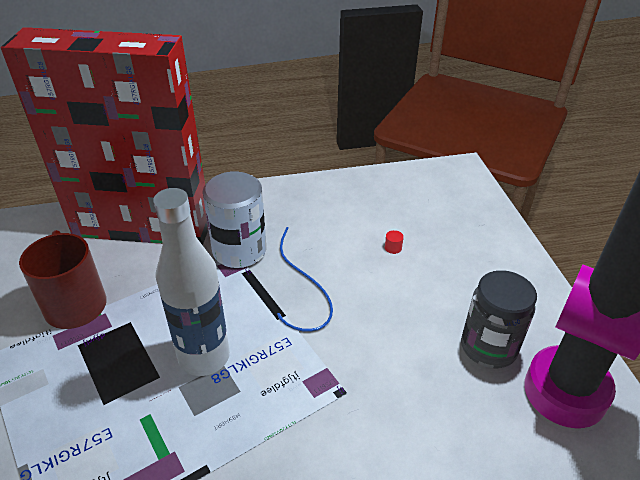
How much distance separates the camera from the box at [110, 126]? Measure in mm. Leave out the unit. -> 692
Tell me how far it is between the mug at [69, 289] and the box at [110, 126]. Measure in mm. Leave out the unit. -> 196
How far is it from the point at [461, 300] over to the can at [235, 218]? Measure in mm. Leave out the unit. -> 303
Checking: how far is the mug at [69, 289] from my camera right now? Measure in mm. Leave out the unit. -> 667
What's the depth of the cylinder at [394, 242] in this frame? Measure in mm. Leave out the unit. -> 792
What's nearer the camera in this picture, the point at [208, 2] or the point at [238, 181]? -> point at [238, 181]
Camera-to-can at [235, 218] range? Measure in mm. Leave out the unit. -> 719
